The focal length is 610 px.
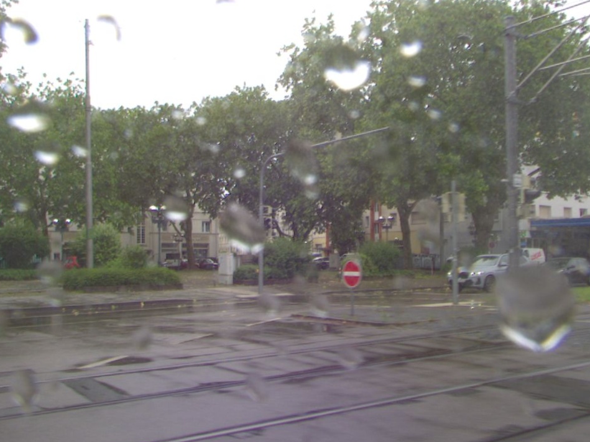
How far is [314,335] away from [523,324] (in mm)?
4572

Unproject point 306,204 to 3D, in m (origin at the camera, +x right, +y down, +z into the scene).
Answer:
(0.97, -1.41, 54.60)

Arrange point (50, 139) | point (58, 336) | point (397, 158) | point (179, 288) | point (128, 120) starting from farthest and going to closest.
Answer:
point (128, 120) → point (50, 139) → point (397, 158) → point (179, 288) → point (58, 336)

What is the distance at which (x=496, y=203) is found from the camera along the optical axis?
151 ft

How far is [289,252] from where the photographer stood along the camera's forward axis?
32.1 m

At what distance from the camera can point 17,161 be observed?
2435 inches

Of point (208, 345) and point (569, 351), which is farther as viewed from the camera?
point (208, 345)

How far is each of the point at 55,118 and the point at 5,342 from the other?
46.0 m

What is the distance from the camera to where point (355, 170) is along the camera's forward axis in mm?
48321

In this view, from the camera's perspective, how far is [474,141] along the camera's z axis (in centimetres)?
3819

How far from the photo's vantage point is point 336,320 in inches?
537

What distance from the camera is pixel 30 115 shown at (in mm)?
58461

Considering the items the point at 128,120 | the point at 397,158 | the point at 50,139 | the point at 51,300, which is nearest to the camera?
the point at 51,300

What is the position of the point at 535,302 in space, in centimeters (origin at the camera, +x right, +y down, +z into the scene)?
(719, 235, 1863)

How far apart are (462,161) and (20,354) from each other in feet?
114

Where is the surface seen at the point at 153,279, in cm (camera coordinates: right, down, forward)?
(-638, 253, 2698)

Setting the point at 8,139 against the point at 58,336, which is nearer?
the point at 58,336

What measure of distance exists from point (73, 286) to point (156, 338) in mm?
16467

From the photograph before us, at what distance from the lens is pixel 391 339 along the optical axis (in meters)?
10.7

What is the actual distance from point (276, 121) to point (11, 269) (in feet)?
102

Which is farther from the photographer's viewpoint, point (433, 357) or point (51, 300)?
point (51, 300)

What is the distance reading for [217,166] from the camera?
67373 mm

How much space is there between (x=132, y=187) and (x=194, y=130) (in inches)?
320
